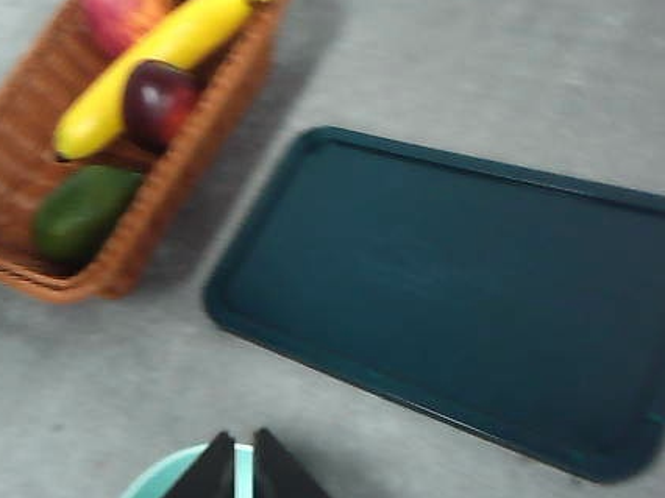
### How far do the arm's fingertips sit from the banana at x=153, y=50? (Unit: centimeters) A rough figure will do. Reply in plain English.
Straight-line range from the fingertips to the banana at x=153, y=50: 43 centimeters.

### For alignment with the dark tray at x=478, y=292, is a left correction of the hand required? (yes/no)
no

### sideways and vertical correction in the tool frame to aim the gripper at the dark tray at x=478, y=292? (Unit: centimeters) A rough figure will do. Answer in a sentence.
Aligning the claw with the dark tray at x=478, y=292 in the gripper's own frame takes 13 centimeters to the right and 8 centimeters down.

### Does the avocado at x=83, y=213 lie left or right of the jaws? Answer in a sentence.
In this image, the avocado at x=83, y=213 sits on the gripper's left.

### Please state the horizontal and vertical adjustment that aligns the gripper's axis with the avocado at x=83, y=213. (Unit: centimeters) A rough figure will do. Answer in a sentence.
The sideways and vertical offset from the gripper's axis to the avocado at x=83, y=213 is 10 centimeters to the left and 5 centimeters down.

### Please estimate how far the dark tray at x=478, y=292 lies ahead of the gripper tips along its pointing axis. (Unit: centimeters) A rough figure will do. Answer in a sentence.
The remaining forward travel before the fingers are even with the dark tray at x=478, y=292 is 27 centimeters.

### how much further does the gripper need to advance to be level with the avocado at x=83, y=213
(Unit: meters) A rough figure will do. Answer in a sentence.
Along the gripper's pointing direction, the avocado at x=83, y=213 lies ahead of the fingertips by 0.34 meters.

